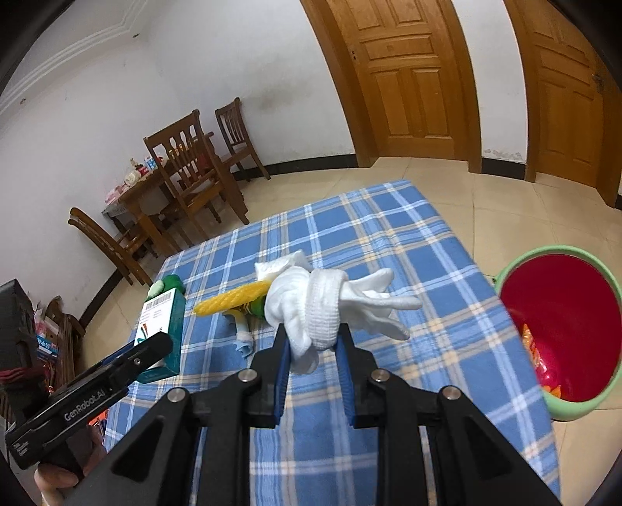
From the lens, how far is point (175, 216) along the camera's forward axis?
138.6 cm

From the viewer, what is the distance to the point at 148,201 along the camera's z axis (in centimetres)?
209.0

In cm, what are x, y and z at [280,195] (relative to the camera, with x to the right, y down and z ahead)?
(-25.9, -62.3, 190.1)

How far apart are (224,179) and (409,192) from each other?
1473mm

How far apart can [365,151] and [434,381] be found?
1.856m

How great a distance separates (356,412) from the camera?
2.50 inches

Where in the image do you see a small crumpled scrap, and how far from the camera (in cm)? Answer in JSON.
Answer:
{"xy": [243, 338], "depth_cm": 24.3}

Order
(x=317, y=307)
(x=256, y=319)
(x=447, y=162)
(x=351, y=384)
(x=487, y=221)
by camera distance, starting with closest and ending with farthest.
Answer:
1. (x=351, y=384)
2. (x=317, y=307)
3. (x=256, y=319)
4. (x=487, y=221)
5. (x=447, y=162)

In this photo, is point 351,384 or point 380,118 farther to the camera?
point 380,118

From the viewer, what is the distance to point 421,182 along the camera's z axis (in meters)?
1.380

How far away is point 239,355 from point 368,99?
1963 millimetres

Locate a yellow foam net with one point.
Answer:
(233, 301)

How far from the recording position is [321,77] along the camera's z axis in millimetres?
1319

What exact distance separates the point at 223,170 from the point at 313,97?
894mm

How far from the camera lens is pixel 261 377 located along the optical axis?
76mm

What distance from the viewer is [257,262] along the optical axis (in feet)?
1.190

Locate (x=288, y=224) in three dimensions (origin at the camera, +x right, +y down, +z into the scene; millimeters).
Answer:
(-41, -80, 409)

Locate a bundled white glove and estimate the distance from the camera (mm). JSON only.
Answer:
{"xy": [323, 303], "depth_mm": 112}

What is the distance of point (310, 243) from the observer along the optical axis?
0.350m

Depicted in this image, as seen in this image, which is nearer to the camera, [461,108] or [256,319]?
[256,319]
